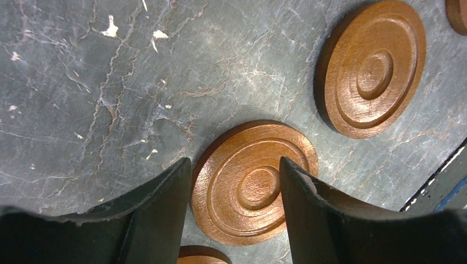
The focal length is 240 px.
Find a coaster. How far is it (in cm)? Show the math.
Location: (237, 208)
Edges: (214, 240), (284, 123)
Size in the image = √((284 − 214)² + (240 − 123)²) = 136 px
Actual size ≈ 10.6 cm
Depth = focal length × actual size ÷ size in the image = 240 × 10.6 ÷ 136 = 18.7 cm
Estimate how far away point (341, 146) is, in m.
0.220
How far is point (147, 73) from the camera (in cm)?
14.0
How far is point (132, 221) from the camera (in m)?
0.064
